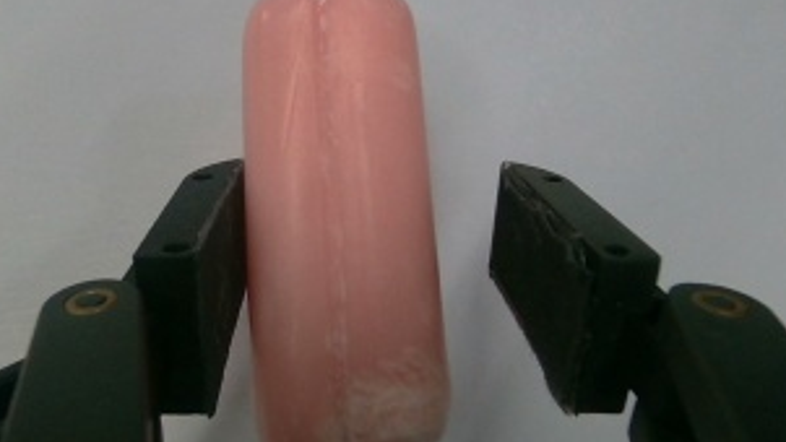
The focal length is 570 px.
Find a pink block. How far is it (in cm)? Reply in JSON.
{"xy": [352, 386], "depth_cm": 8.1}
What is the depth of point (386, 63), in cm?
9.0
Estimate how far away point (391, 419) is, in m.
0.08
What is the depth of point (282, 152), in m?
0.08
